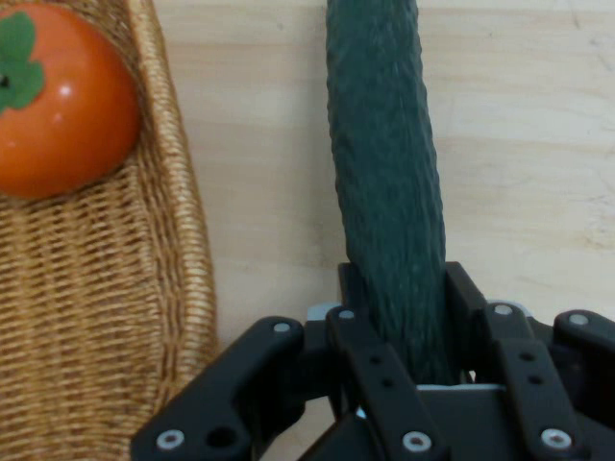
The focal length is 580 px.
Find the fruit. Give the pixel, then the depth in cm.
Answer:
(62, 101), 24.3 cm

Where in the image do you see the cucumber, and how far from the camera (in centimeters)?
(389, 192), 18.0 centimeters

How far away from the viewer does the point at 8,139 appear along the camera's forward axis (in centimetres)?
24.2

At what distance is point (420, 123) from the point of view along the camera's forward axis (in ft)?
0.615

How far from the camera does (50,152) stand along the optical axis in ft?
0.812

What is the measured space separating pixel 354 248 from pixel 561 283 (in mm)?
120

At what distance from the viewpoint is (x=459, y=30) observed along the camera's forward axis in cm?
29.8

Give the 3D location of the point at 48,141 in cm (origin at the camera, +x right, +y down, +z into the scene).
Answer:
(-10.8, -3.7, 24.5)

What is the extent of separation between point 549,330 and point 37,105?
8.30 inches

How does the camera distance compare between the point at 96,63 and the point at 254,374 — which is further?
the point at 96,63

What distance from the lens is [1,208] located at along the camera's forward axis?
307mm

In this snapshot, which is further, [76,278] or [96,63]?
[76,278]

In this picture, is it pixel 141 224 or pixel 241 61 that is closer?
pixel 141 224

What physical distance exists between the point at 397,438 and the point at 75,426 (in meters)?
0.212

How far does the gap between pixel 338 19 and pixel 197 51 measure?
14.4 cm

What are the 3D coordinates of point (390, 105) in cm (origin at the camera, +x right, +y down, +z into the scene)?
(2.6, -4.0, 18.6)

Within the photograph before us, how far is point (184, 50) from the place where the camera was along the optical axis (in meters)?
0.324

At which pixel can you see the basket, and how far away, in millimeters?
(116, 318), 274 millimeters

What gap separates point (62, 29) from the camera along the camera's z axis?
0.251 meters

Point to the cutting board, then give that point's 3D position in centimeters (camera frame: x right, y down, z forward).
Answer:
(519, 144), at (9.9, -4.0, 27.5)

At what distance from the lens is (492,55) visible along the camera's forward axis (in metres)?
0.290
